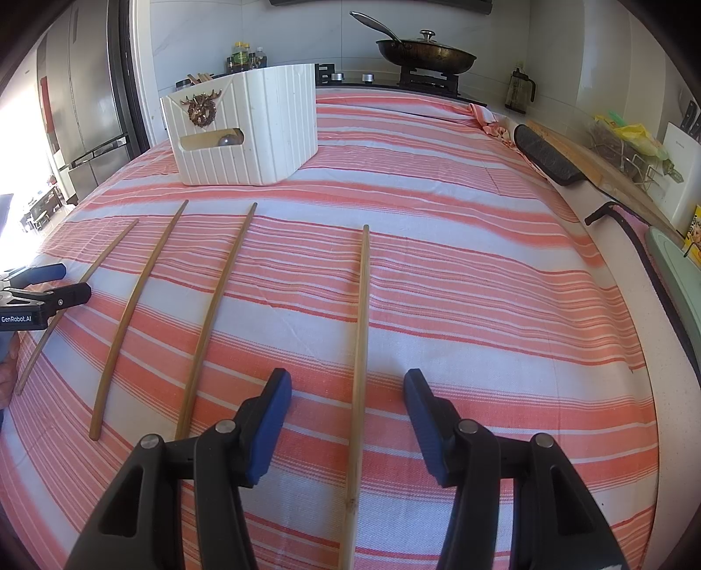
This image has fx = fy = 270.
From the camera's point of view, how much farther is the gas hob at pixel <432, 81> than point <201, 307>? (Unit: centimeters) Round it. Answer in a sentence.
The gas hob at pixel <432, 81> is farther by 43 cm.
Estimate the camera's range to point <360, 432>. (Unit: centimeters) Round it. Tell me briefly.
Depth: 11 cm.
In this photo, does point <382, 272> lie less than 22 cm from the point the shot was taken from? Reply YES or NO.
YES
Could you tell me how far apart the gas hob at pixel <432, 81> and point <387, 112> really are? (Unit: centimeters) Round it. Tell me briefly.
Roughly 32 cm.
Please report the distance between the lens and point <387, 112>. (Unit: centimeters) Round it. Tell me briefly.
Close to 48 cm.
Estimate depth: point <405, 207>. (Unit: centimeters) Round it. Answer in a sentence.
I'd say 22 cm.
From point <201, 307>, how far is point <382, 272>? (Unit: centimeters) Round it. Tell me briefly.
approx 12 cm
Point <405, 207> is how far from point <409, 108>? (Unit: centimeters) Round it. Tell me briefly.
About 45 cm.
